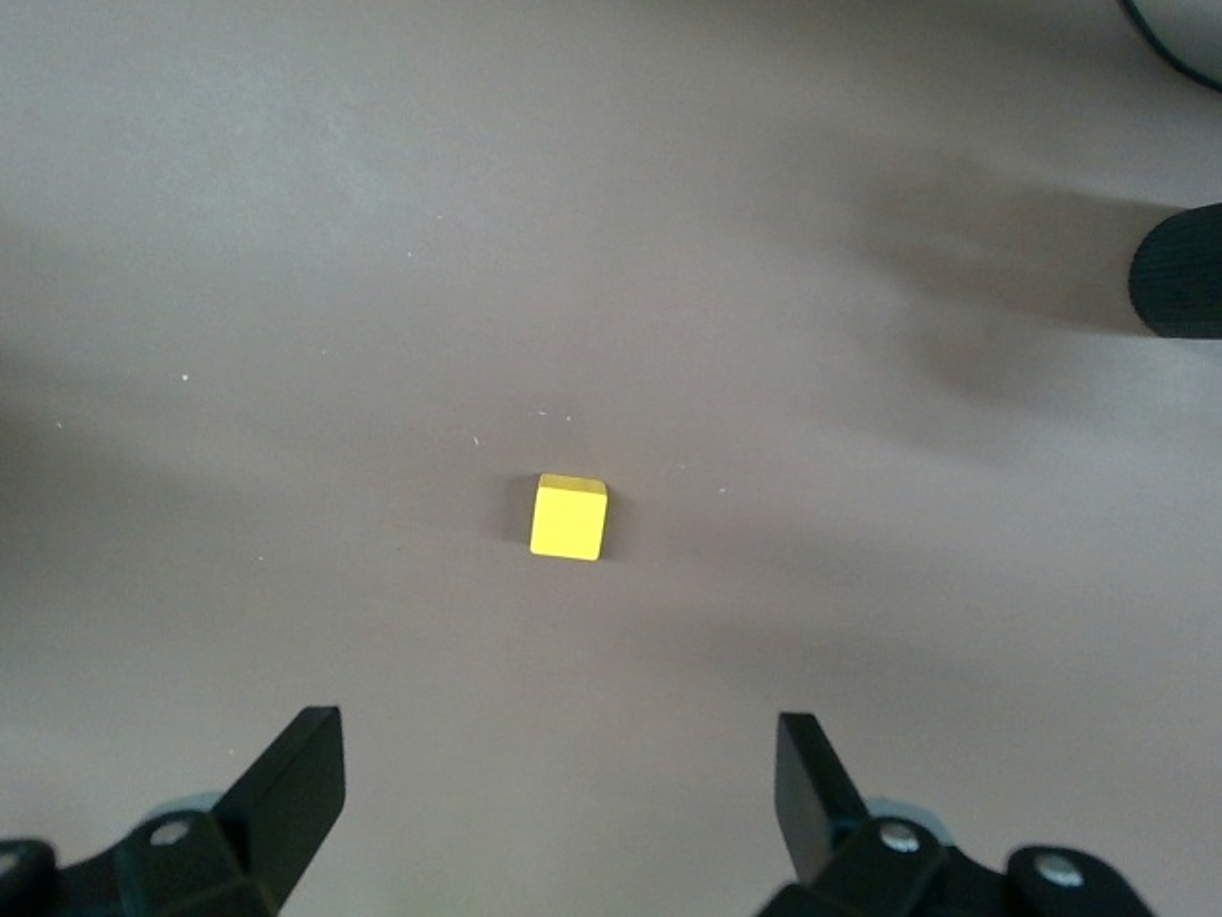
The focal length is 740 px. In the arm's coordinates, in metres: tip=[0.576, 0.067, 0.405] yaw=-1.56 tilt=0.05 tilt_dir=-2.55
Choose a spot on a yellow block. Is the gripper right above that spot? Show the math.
Yellow block: pixel (569, 505)
Going straight down, the gripper lands at: (583, 457)
Offset right in the picture ≈ -0.009 m
Offset up in the picture ≈ -0.029 m
Picture right, in the arm's axes = (cos(yaw), sin(yaw)) = (cos(-1.56), sin(-1.56)) = (0.011, -1.000)
Picture up, in the arm's axes = (-sin(yaw), cos(yaw)) = (1.000, 0.011)
Move = offset right · picture right + offset up · picture up = -0.009 · (0.011, -1.000) + (-0.029) · (1.000, 0.011) = (-0.029, 0.009) m
Goal = tip + move = (0.576, 0.067) + (-0.029, 0.009) = (0.547, 0.076) m
Distance to move = √((-0.029)² + 0.009²) = 0.030 m
Lined up (within 0.02 m)? 0.030 ≥ 0.02, so no
